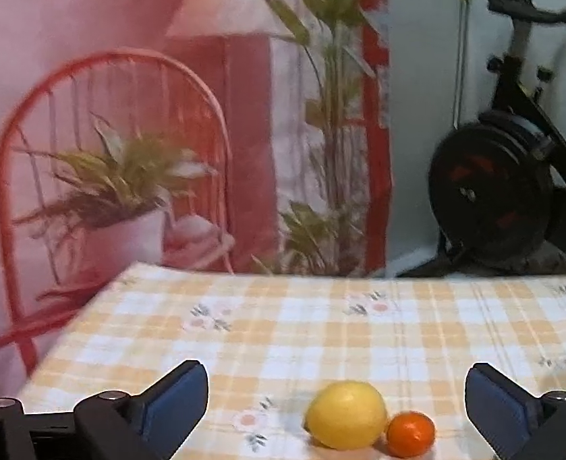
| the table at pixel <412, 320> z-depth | 0.55 meters |
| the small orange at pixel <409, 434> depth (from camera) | 0.35 meters |
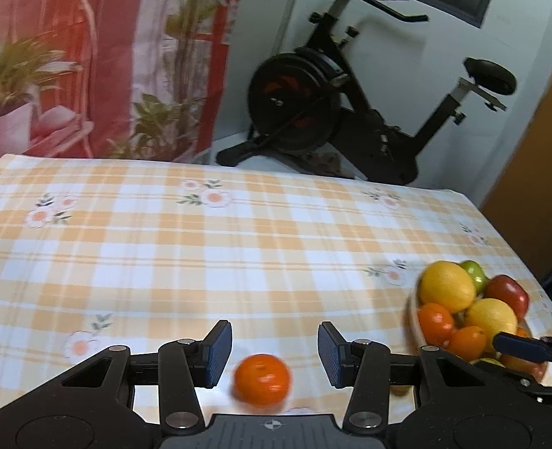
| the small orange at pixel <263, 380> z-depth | 0.18 meters |
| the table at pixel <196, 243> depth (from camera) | 0.31 meters |
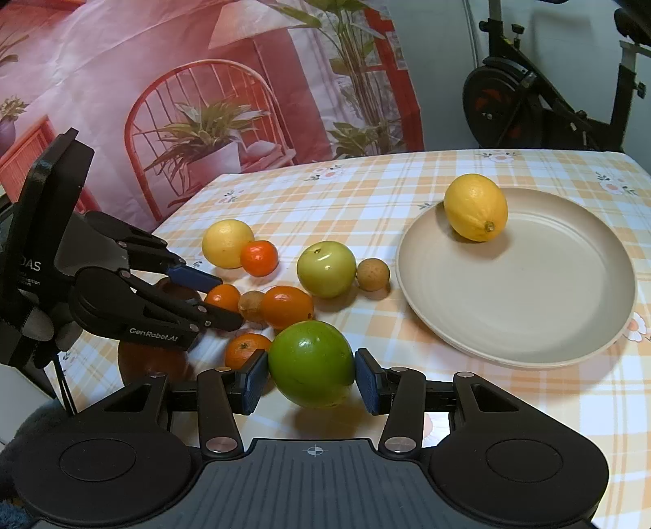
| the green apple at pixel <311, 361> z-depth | 0.13 meters |
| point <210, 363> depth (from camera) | 0.25 meters |
